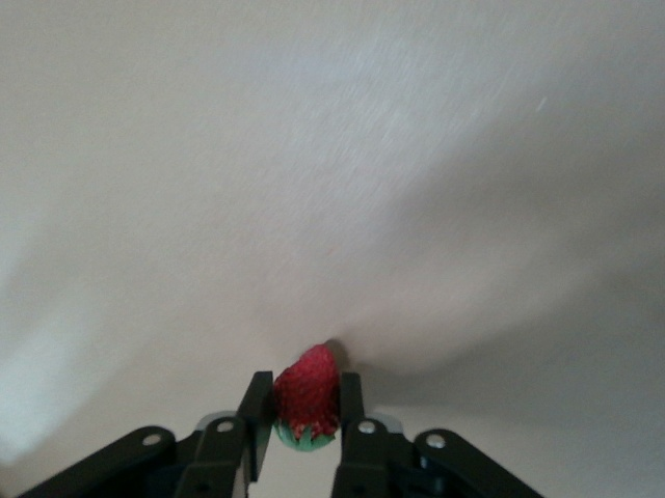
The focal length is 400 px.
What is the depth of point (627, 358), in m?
0.129
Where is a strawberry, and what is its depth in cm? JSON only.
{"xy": [306, 389], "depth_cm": 14.1}
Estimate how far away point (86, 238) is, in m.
0.208
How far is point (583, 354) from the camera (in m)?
0.133
